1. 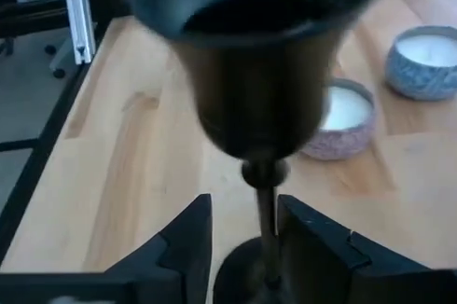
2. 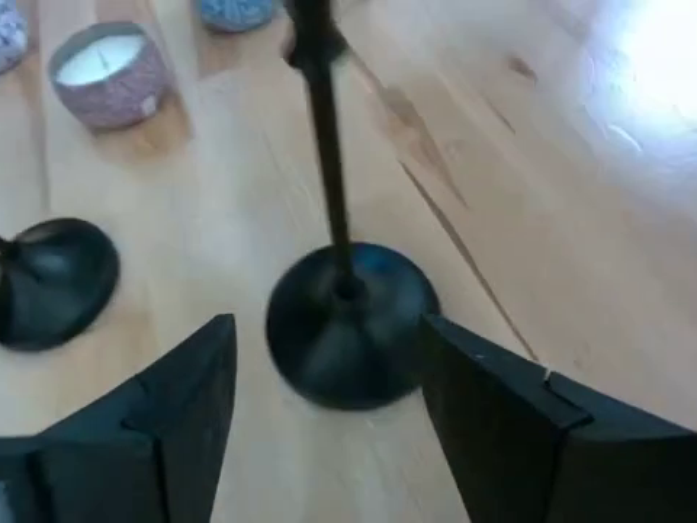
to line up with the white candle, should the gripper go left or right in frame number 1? right
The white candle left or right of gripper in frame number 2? left
